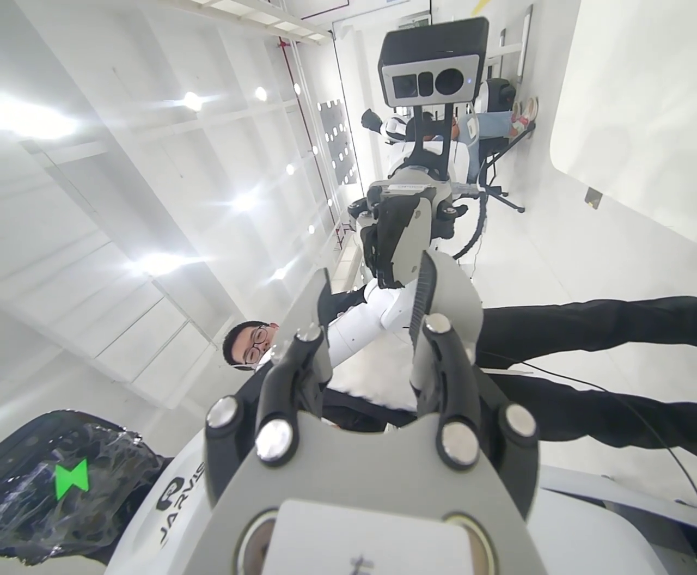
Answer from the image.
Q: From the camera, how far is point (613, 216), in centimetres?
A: about 120.2 centimetres
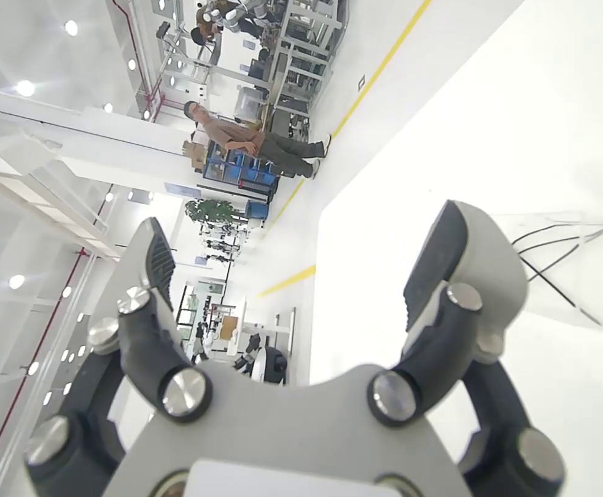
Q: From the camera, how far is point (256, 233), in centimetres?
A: about 653.6 centimetres
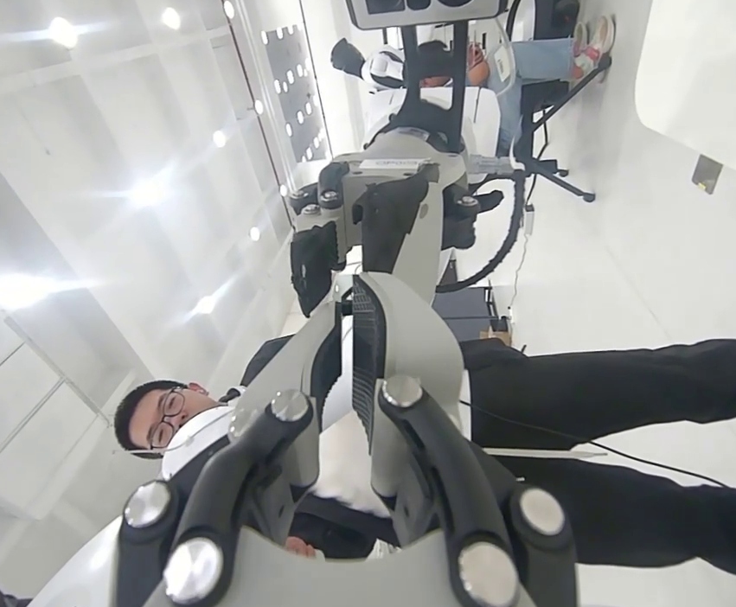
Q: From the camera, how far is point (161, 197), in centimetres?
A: about 369.5 centimetres
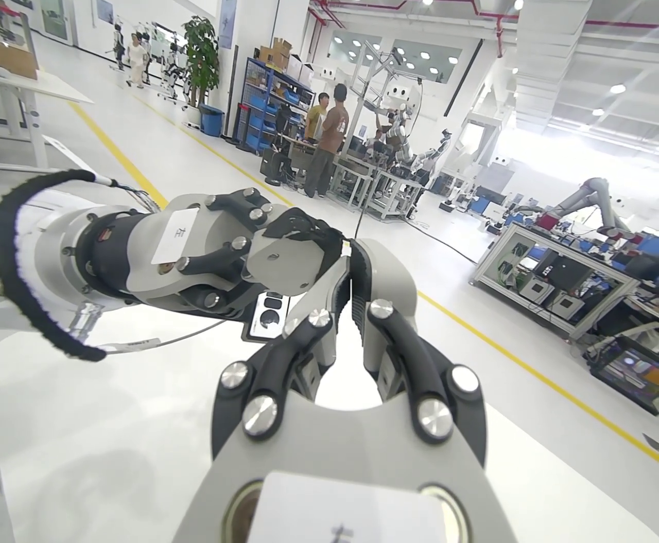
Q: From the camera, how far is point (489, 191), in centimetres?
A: about 605.3 centimetres
